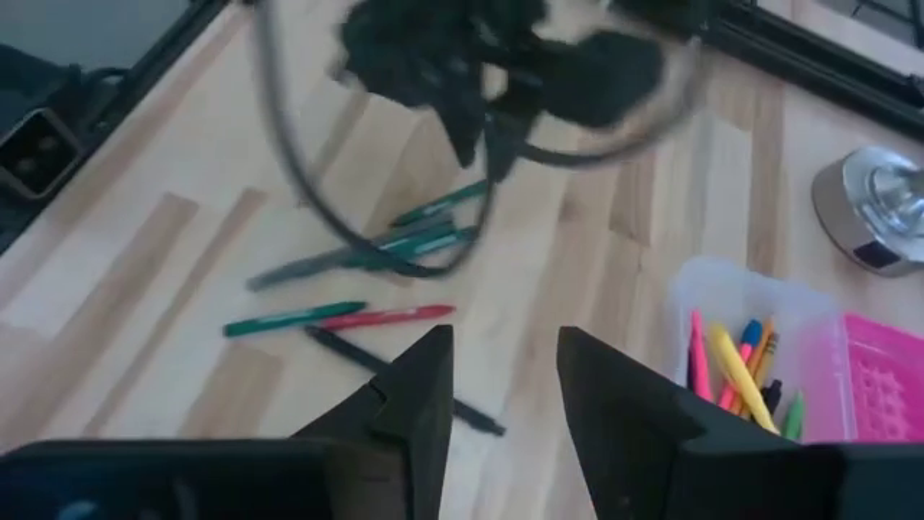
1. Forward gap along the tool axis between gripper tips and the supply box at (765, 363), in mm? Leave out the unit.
212
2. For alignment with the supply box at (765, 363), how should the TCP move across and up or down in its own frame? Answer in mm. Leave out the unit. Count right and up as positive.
[221, -142]
